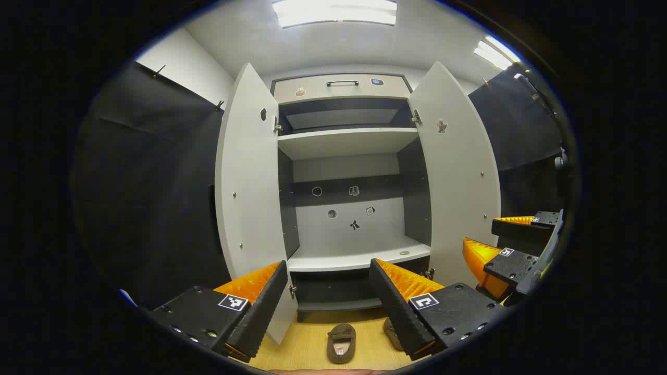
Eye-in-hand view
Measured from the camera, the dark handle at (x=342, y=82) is 21.7 inches away.
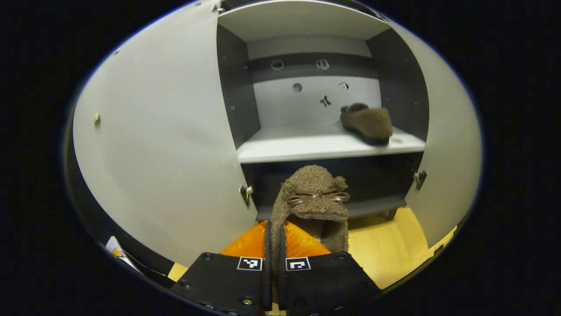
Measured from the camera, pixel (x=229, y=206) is 9.7 inches away.
